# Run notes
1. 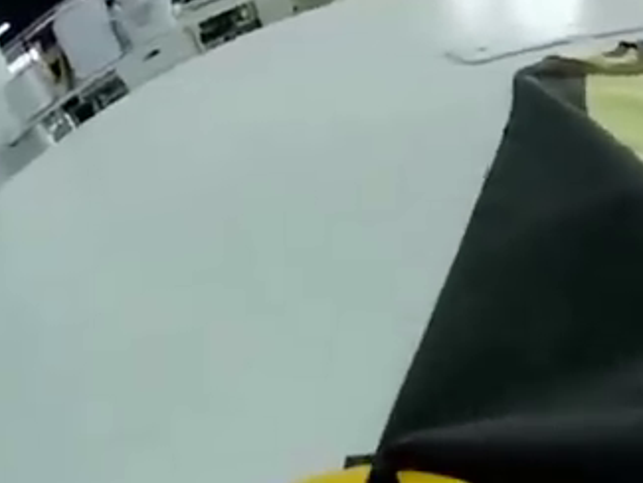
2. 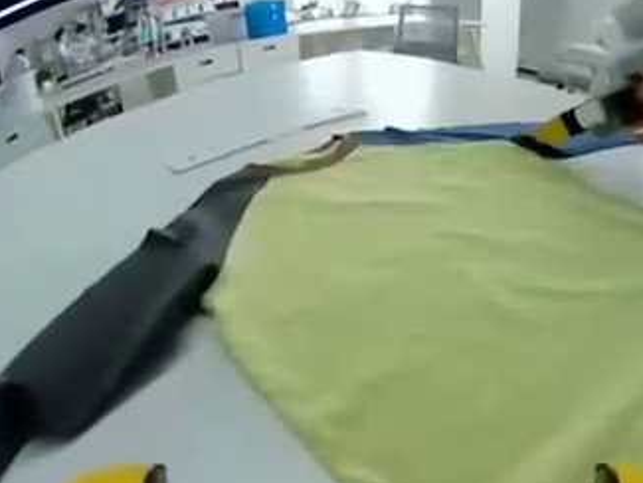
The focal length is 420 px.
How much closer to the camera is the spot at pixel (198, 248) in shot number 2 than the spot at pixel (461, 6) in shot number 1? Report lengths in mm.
226
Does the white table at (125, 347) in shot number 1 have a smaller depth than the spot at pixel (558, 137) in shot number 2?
yep
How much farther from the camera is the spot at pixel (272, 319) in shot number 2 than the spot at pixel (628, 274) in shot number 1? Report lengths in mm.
129
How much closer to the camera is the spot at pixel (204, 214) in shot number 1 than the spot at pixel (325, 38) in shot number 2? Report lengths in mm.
2458
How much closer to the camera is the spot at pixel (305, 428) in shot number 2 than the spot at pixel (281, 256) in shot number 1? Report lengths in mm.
56
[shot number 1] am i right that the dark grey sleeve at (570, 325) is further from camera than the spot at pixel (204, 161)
nope
